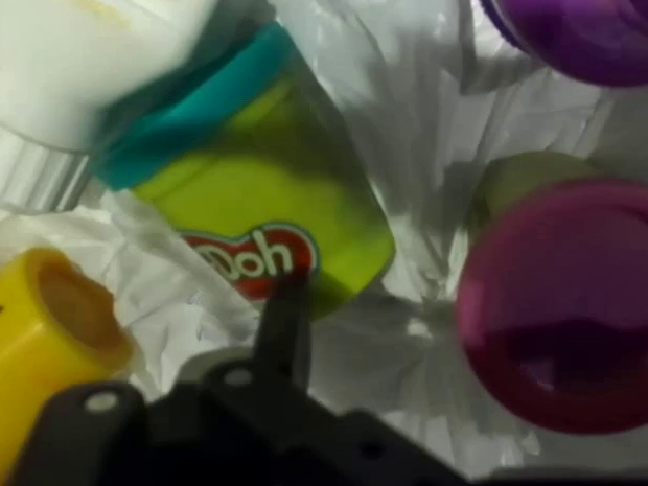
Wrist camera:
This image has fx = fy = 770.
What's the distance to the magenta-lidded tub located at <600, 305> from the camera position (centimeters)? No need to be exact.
It's roughly 15 cm from the lens.
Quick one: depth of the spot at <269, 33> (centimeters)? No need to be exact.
Looks like 16 cm.
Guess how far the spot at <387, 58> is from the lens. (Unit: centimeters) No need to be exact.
It's 17 cm away.
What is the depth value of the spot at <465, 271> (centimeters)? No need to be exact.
Roughly 15 cm.
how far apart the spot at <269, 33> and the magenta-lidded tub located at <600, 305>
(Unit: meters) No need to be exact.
The distance is about 0.09 m.
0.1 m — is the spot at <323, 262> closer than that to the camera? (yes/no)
No.
